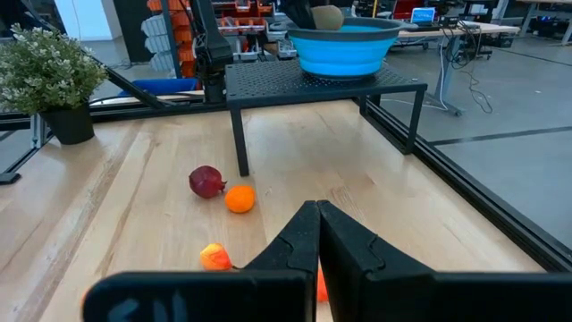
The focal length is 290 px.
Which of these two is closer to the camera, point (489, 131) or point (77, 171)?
point (77, 171)

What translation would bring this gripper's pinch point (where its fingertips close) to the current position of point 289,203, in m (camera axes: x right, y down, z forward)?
(-0.007, 0.042, 0.319)

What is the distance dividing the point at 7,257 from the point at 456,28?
9.788ft

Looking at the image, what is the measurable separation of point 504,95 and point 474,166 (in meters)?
1.852

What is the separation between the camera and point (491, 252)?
1.124ft

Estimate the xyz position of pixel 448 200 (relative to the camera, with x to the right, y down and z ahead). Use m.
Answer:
(0.238, 0.056, 0.425)

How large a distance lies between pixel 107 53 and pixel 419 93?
553.1 centimetres

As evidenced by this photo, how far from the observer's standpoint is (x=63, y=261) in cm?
34.3

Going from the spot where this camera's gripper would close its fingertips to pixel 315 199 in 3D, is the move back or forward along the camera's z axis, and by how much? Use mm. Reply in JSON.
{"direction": "forward", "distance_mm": 324}

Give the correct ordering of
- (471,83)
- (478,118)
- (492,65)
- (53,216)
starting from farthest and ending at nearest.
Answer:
(492,65) > (471,83) > (478,118) > (53,216)

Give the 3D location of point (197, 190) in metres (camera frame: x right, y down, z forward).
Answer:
(-0.131, 0.042, 0.425)

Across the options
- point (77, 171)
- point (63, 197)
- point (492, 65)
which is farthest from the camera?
point (492, 65)

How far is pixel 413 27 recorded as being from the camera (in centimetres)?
237.8

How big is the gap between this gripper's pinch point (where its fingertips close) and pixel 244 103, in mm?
337

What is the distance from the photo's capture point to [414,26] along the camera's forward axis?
7.831ft

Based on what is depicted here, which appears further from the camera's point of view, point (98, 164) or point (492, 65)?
point (492, 65)

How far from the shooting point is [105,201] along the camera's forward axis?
43.7 centimetres

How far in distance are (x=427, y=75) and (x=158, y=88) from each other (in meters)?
3.136

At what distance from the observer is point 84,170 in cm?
51.4

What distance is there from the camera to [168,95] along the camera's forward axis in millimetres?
829

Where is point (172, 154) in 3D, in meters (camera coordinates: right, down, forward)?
(-0.221, -0.016, 0.559)

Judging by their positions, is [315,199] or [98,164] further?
[98,164]

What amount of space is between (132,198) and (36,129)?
1.109 feet

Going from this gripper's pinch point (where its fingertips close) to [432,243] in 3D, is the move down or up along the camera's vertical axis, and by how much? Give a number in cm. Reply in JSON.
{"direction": "down", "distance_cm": 8.2}

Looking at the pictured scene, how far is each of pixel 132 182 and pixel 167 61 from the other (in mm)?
2510

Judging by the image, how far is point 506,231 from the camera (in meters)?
0.365

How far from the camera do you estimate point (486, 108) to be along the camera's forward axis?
9.637ft
